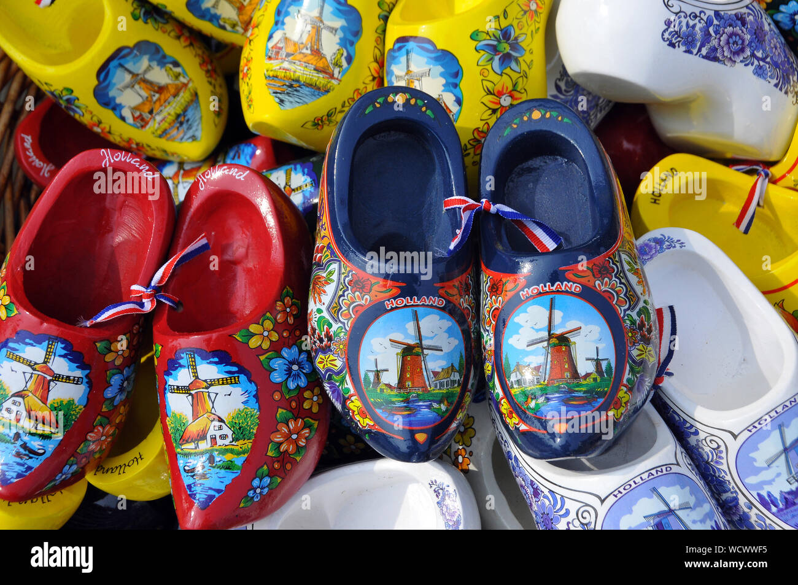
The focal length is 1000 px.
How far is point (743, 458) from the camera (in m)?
0.31
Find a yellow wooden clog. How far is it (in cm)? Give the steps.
Location: (137, 446)
Opposite edges: (127, 499), (151, 352)
Size in pixels = √((151 − 127)² + (499 − 352)²) = 149 px
Real size ≈ 5.1 cm
Depth = focal length × real size / size in pixels = 1000 × 5.1 / 149 = 34.2 cm
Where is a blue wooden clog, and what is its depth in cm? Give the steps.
Location: (394, 275)
Opposite edges: (388, 87), (404, 460)
Size in pixels = √((404 − 388)² + (460 − 87)²) = 373 px
Real size ≈ 11.4 cm
Depth = focal length × real size / size in pixels = 1000 × 11.4 / 373 = 30.6 cm
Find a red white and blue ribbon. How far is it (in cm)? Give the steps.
Location: (152, 288)
Opposite edges: (84, 326), (208, 245)
Size in pixels = √((208 − 84)² + (326 − 245)²) = 148 px
Real size ≈ 4.8 cm
Depth = focal length × real size / size in pixels = 1000 × 4.8 / 148 = 32.4 cm
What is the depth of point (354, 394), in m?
0.30
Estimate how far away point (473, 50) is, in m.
0.34
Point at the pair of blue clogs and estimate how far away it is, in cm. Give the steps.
Location: (445, 291)
Opposite edges: (343, 119), (611, 441)
Size in pixels = √((611 − 343)² + (441 − 119)²) = 419 px
Real size ≈ 12.7 cm
Depth = focal length × real size / size in pixels = 1000 × 12.7 / 419 = 30.3 cm
